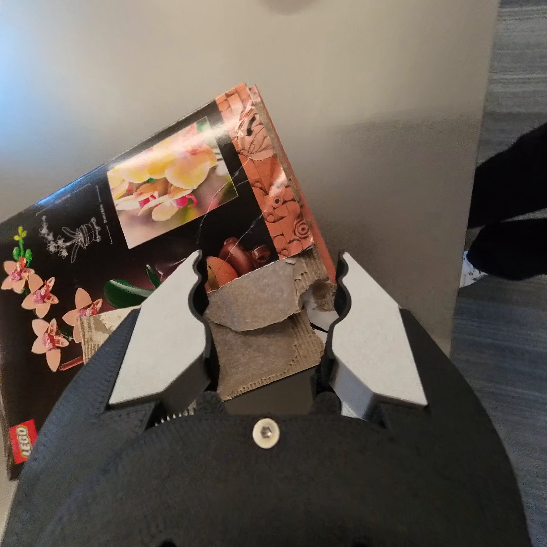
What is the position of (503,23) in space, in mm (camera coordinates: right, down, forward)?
(862, -936, 859)

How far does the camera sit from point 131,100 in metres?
0.250

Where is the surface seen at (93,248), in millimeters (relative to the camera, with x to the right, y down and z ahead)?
(-126, -17, 161)

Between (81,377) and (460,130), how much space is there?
27.3cm

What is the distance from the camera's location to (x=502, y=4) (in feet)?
2.839

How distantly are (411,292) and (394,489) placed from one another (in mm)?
163

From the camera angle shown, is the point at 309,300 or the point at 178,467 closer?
the point at 178,467

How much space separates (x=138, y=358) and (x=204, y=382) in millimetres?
22

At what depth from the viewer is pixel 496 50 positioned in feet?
2.814

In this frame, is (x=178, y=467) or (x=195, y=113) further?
(x=195, y=113)

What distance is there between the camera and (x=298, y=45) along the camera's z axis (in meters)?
0.215

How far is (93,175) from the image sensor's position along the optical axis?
0.168 m

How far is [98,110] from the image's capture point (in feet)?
0.849

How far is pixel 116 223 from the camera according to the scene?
0.525ft

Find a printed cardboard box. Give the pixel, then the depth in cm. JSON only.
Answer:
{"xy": [165, 189], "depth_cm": 15.5}

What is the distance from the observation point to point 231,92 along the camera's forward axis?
153 millimetres

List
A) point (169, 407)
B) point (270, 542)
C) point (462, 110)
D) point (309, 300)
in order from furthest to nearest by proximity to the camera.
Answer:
point (462, 110)
point (309, 300)
point (169, 407)
point (270, 542)

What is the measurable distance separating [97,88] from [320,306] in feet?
1.142
